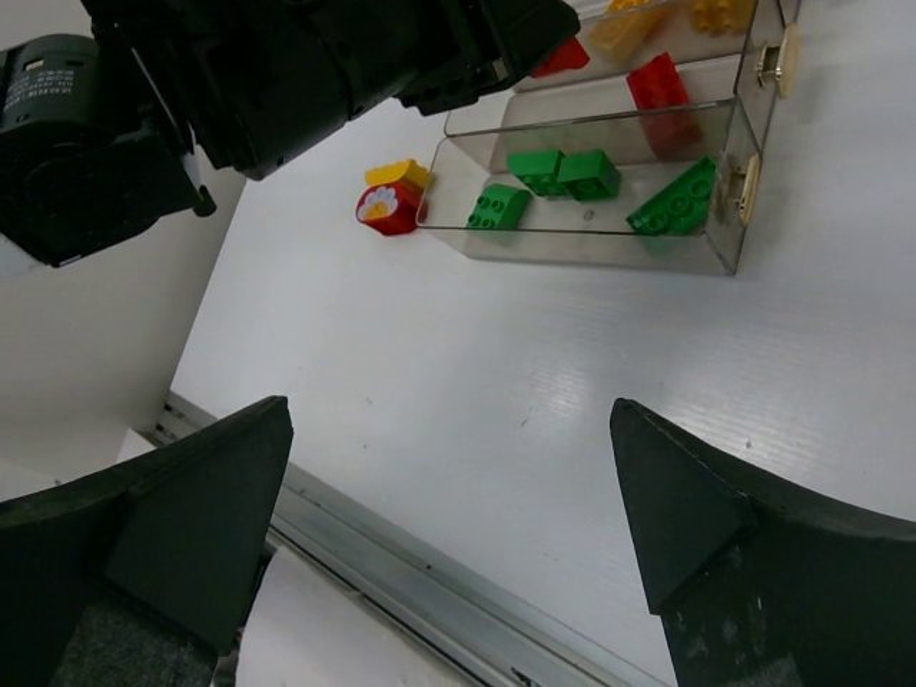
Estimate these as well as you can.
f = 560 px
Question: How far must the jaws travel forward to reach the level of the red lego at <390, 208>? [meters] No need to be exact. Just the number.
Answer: 0.33

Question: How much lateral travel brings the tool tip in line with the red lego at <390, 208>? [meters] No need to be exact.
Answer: left by 0.07

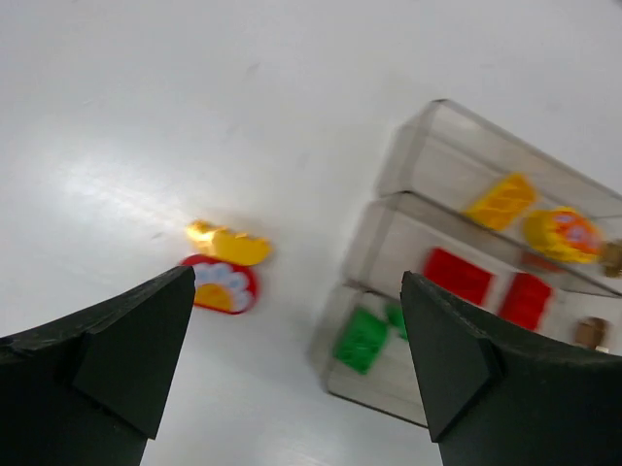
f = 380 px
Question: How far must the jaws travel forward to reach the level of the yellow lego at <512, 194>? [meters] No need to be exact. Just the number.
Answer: 0.19

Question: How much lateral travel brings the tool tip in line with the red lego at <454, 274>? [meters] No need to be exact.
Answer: right by 0.13

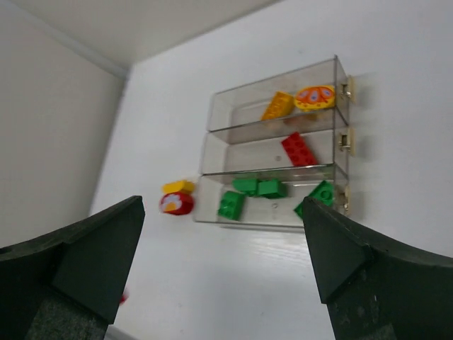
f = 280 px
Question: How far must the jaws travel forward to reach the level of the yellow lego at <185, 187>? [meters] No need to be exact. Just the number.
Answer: 0.23

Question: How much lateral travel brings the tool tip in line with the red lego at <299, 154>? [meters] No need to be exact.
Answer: right by 0.10

